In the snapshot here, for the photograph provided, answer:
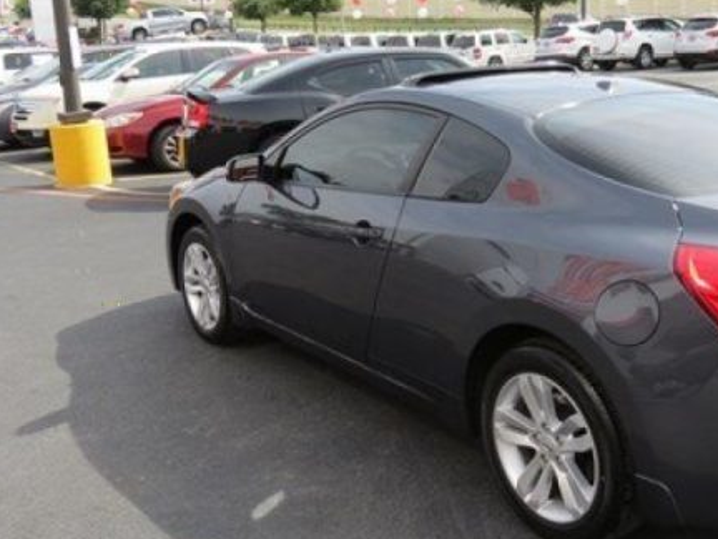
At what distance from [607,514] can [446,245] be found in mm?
1091

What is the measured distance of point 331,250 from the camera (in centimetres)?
416

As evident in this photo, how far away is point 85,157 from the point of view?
452 inches

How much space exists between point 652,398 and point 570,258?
1.67 feet

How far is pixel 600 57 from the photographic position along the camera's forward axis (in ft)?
100

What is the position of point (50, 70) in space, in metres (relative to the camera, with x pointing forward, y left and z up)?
(18.79, 5.98, 3.88)

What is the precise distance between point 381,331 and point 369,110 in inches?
42.0

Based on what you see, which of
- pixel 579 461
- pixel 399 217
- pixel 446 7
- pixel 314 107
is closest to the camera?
pixel 579 461

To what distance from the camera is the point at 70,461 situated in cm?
423

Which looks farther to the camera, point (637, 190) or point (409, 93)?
point (409, 93)

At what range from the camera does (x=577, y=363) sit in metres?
2.96

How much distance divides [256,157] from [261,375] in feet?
3.73

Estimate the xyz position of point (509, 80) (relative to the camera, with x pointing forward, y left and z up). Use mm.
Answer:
(4190, -678, 850)

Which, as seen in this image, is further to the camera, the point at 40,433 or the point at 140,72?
the point at 140,72

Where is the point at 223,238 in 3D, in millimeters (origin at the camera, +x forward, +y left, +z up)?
(5122, 717, 168)

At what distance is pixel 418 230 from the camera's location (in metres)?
3.62

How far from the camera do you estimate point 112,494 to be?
153 inches

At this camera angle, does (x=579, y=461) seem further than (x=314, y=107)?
No

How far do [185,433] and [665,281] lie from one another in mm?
2501

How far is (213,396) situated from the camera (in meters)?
4.81

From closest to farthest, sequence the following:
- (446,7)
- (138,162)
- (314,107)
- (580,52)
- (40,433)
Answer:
(40,433) < (314,107) < (138,162) < (580,52) < (446,7)

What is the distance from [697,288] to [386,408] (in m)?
2.12

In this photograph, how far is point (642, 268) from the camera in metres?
2.75
